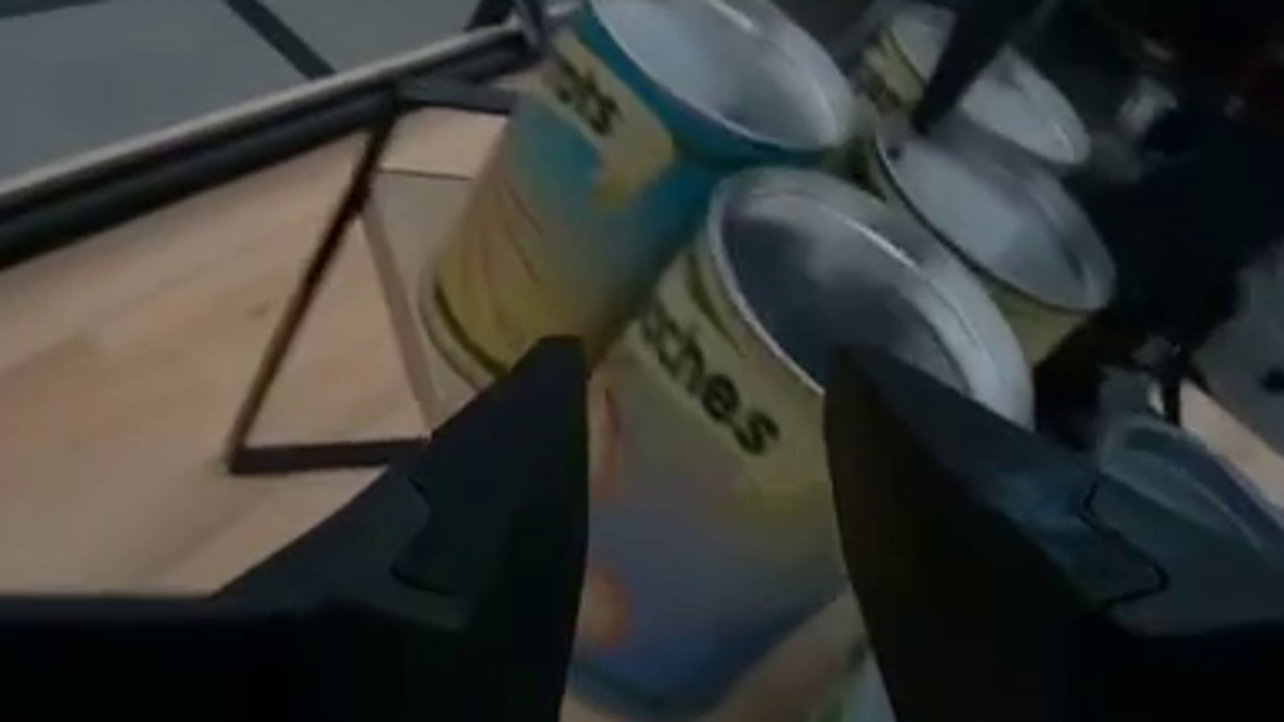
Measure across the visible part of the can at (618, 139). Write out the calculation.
Actual span ~ 11.5 cm
Opposite edges: (422, 307), (775, 5)
Apparent span = sqrt((775 - 422)**2 + (307 - 5)**2) = 465 px
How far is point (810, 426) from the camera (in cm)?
16.8
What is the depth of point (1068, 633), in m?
0.061
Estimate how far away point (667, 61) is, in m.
0.223
